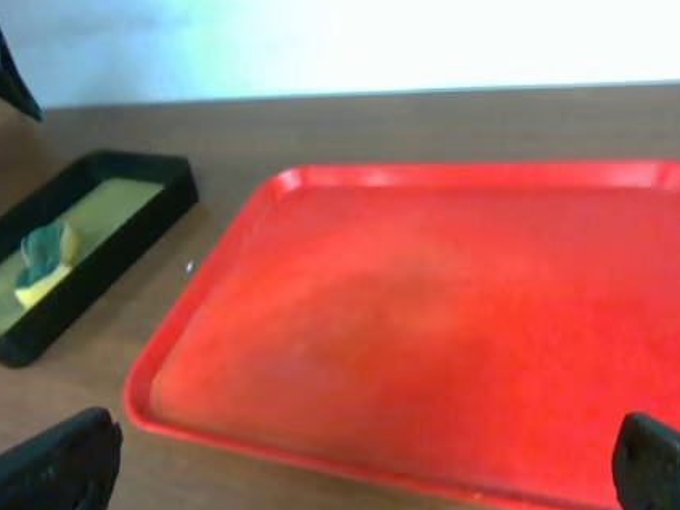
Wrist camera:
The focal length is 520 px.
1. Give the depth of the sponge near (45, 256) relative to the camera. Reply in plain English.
Along the camera's viewing axis, the sponge near (45, 256) is 52.8 centimeters out.
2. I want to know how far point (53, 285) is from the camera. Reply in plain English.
Along the camera's viewing axis, point (53, 285) is 50.1 centimeters out.
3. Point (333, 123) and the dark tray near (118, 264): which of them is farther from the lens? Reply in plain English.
From the camera's viewpoint, the farther of point (333, 123) and the dark tray near (118, 264) is point (333, 123).
